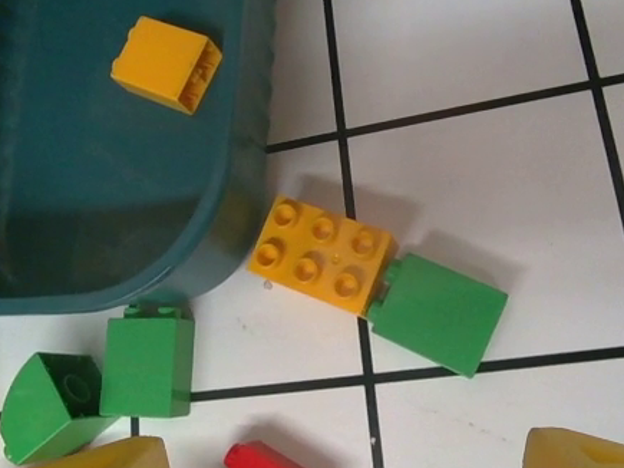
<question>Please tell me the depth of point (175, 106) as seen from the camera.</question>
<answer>~25.5 centimeters.</answer>
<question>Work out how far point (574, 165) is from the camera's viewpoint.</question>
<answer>~20.8 centimeters.</answer>
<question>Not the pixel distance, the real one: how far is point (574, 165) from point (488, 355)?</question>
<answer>~7.7 centimeters.</answer>
